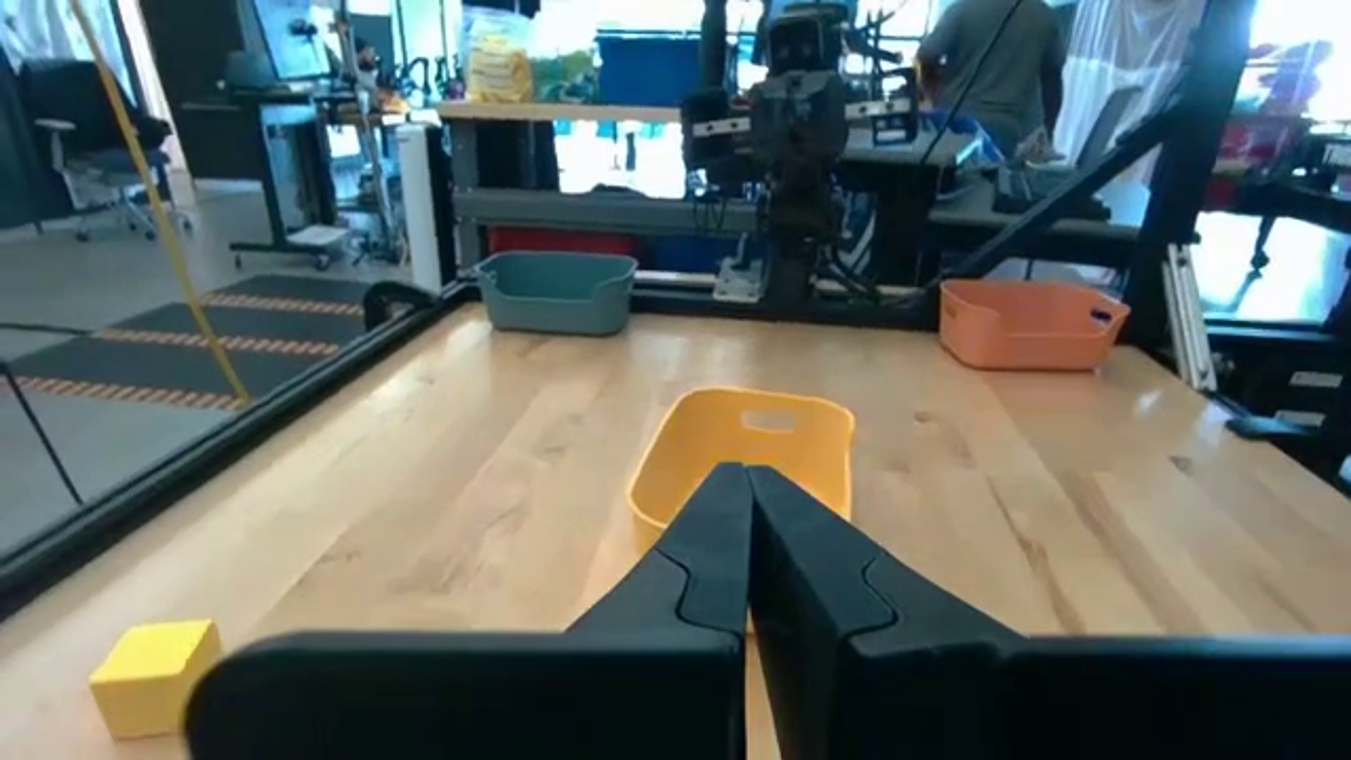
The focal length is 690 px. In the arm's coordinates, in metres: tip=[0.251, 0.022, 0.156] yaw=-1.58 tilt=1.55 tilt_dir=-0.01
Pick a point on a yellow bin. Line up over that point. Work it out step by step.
Yellow bin: at (786, 431)
Going straight down, the gripper lands: below the picture
Error right in the picture ≈ 0.055 m
Error up in the picture ≈ 0.289 m
Picture right, in the arm's axes = (cos(yaw), sin(yaw)) = (cos(-1.58), sin(-1.58)) = (-0.009, -1.000)
Picture up, in the arm's axes = (-sin(yaw), cos(yaw)) = (1.000, -0.009)
Move = error right × picture right + error up × picture up = 0.055 × (-0.009, -1.000) + 0.289 × (1.000, -0.009) = (0.289, -0.058) m
Target = tip + move = (0.251, 0.022) + (0.289, -0.058) = (0.540, -0.036) m
Length of the move = √(0.289² + (-0.058)²) = 0.295 m
Lined up already (within 0.02 m)? 0.295 ≥ 0.02, so no
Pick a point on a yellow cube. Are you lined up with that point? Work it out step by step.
Yellow cube: at (142, 682)
Going straight down, the gripper lands: below the picture
Error right in the picture ≈ -0.206 m
Error up in the picture ≈ 0.096 m
Picture right, in the arm's axes = (cos(yaw), sin(yaw)) = (cos(-1.58), sin(-1.58)) = (-0.009, -1.000)
Picture up, in the arm's axes = (-sin(yaw), cos(yaw)) = (1.000, -0.009)
Move = error right × picture right + error up × picture up = -0.206 × (-0.009, -1.000) + 0.096 × (1.000, -0.009) = (0.098, 0.205) m
Target = tip + move = (0.251, 0.022) + (0.098, 0.205) = (0.349, 0.227) m
Length of the move = √(0.098² + 0.205²) = 0.227 m
Lined up (within 0.02 m)? 0.227 ≥ 0.02, so no
